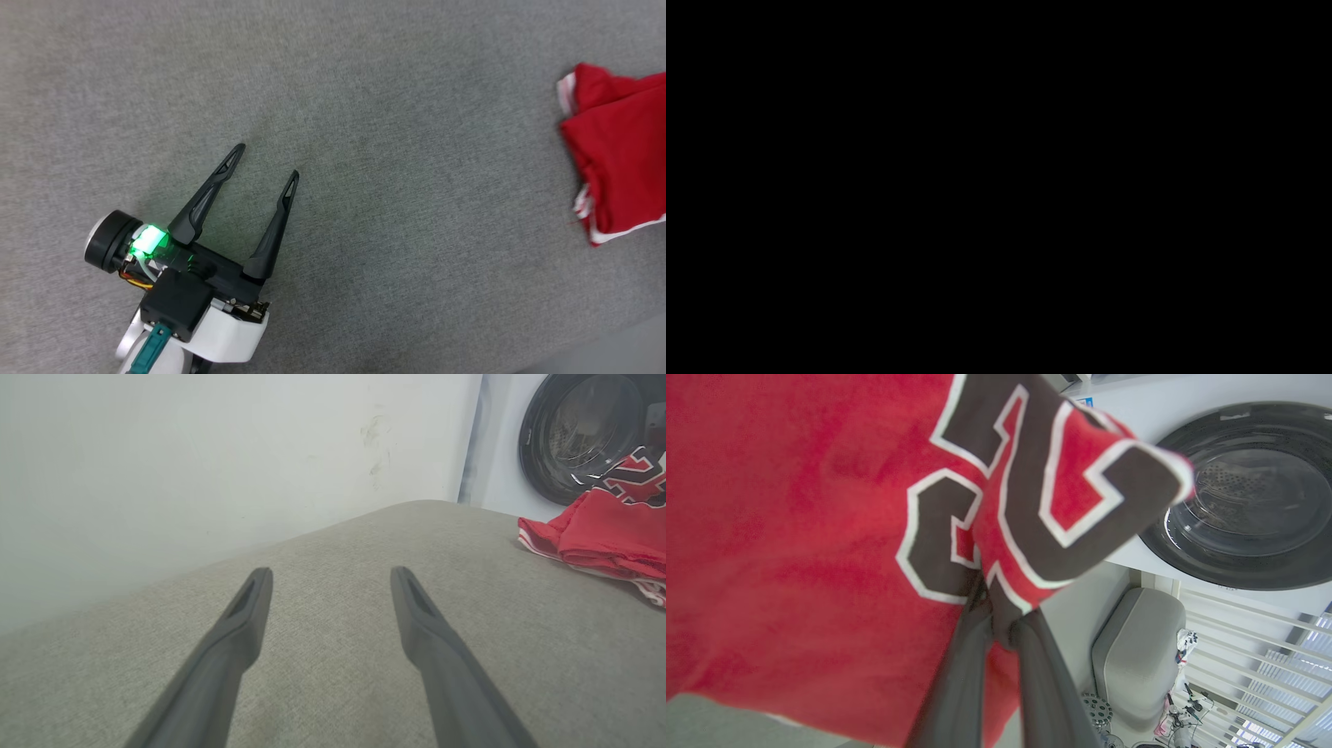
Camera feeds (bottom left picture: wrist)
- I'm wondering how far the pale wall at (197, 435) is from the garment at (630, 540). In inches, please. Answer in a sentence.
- A straight line from the garment at (630, 540) to the pale wall at (197, 435) would be 22.0 inches long.
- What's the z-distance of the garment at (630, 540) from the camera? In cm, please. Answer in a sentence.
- Along the camera's viewing axis, the garment at (630, 540) is 28.0 centimetres out.
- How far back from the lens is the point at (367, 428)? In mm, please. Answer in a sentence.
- The z-distance from the camera to the point at (367, 428) is 684 millimetres.
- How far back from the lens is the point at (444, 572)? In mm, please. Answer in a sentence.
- The camera sees the point at (444, 572) at a depth of 299 millimetres.
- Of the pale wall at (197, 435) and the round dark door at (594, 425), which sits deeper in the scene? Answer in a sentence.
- Of the pale wall at (197, 435) and the round dark door at (594, 425), the one sitting further away is the round dark door.
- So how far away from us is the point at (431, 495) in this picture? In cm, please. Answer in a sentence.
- The depth of the point at (431, 495) is 97.4 centimetres.
